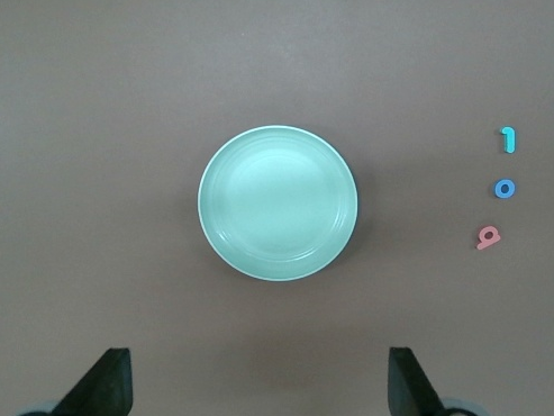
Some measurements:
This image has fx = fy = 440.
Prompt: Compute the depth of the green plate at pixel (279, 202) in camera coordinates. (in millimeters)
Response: 561 millimeters

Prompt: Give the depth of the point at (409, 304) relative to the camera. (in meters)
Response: 0.588 meters

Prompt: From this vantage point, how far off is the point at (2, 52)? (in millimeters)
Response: 542 millimeters

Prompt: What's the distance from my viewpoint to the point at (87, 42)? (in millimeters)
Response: 533 millimeters

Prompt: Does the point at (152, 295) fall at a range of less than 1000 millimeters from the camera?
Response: yep

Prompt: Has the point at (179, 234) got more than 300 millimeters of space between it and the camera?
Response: yep

